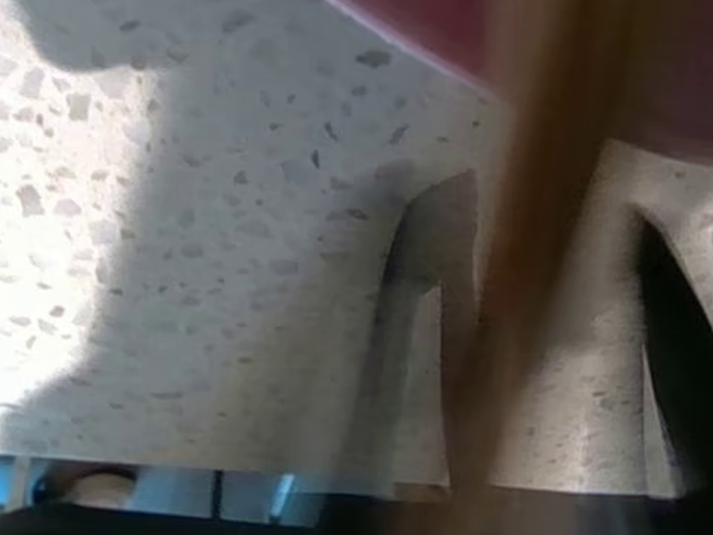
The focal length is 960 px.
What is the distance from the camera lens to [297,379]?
0.182 metres

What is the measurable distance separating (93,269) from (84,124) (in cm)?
3.1

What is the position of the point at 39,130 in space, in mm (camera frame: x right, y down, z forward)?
(-42, -18, 132)

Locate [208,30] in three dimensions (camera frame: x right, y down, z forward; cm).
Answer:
(-1.8, -2.9, 12.0)

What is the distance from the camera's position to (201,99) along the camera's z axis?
129mm

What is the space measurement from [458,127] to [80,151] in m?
0.053

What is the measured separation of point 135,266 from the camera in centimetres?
15.6

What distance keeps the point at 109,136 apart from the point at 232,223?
0.078 feet

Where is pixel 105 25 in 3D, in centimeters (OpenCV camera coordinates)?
(-3.0, -3.0, 11.9)

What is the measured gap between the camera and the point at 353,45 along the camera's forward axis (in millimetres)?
123

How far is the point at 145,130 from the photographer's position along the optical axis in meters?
0.133

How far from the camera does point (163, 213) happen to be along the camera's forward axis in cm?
14.6

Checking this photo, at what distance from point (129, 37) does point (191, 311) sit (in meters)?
0.057

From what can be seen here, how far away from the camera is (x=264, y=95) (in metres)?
0.129

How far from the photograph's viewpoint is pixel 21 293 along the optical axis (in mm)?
159

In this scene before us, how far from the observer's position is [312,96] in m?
0.130

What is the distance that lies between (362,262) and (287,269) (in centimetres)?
1.2
